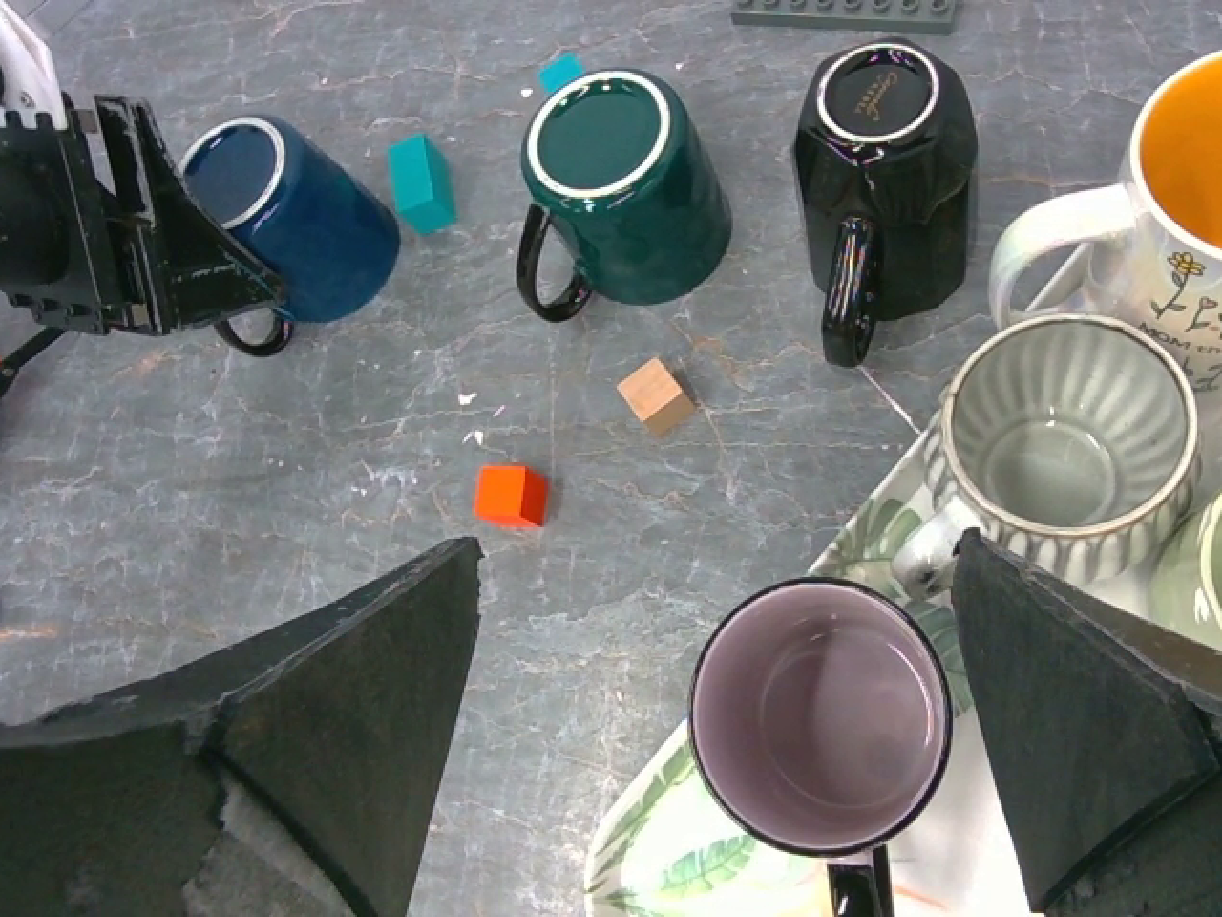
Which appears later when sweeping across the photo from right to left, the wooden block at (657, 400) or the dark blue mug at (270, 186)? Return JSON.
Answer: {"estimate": "the dark blue mug"}
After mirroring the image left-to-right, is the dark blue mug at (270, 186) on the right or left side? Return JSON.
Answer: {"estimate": "right"}
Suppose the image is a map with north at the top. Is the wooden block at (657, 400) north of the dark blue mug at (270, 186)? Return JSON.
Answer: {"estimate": "no"}
